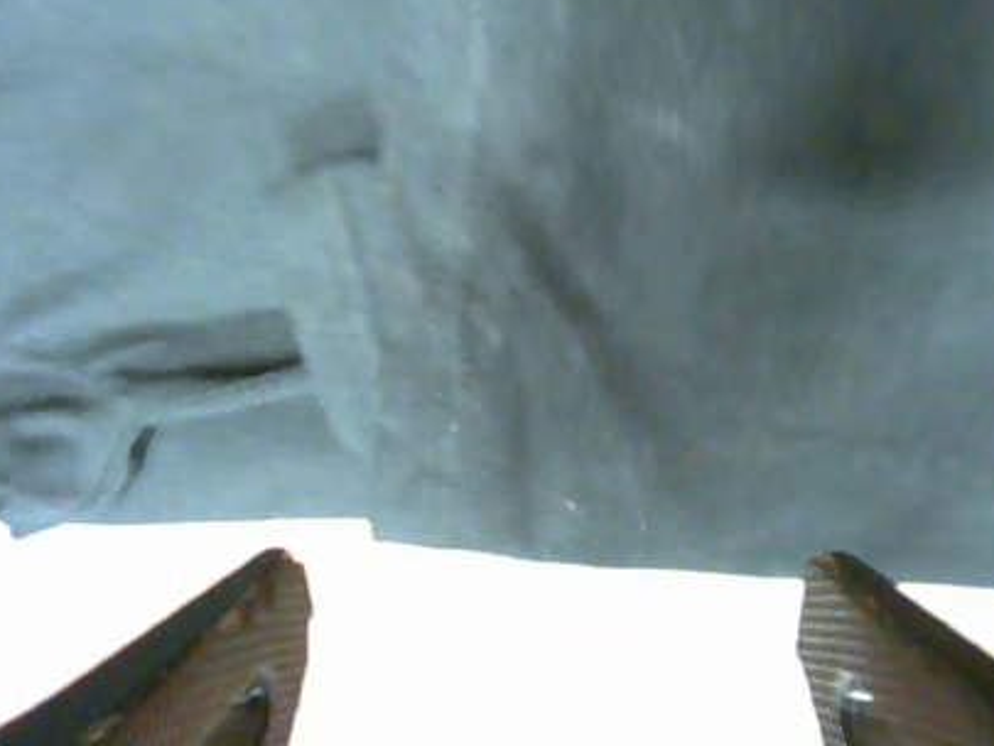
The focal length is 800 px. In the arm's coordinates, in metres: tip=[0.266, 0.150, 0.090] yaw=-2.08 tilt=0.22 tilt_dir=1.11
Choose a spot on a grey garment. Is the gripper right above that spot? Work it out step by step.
Grey garment: pixel (666, 190)
Going straight down, the gripper lands at: (646, 278)
Error right in the image ≈ 0.004 m
Error up in the image ≈ 0.020 m
Image right, in the arm's axes = (cos(yaw), sin(yaw)) = (cos(-2.08), sin(-2.08)) = (-0.487, -0.873)
Image up, in the arm's axes = (-sin(yaw), cos(yaw)) = (0.873, -0.487)
Move = error right × image right + error up × image up = 0.004 × (-0.487, -0.873) + 0.020 × (0.873, -0.487) = (0.016, -0.013) m
Goal = tip + move = (0.266, 0.150) + (0.016, -0.013) = (0.282, 0.137) m
Distance to move = √(0.016² + (-0.013)²) = 0.021 m
Lined up (within 0.02 m)? 0.021 ≥ 0.02, so no
